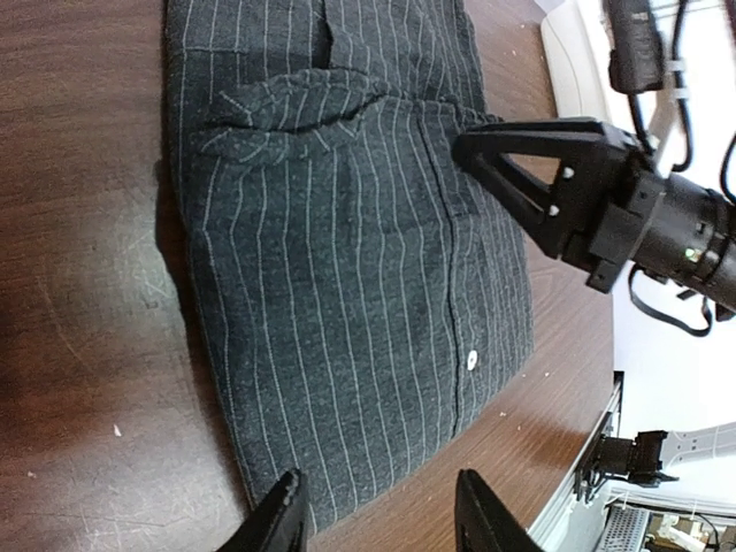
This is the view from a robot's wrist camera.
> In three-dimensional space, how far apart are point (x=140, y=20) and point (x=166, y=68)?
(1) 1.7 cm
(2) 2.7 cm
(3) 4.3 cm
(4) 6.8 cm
2
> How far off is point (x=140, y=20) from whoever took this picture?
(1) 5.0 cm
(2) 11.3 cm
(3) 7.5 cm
2
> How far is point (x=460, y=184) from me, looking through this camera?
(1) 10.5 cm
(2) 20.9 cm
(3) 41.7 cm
2
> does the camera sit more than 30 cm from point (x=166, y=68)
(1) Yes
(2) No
2
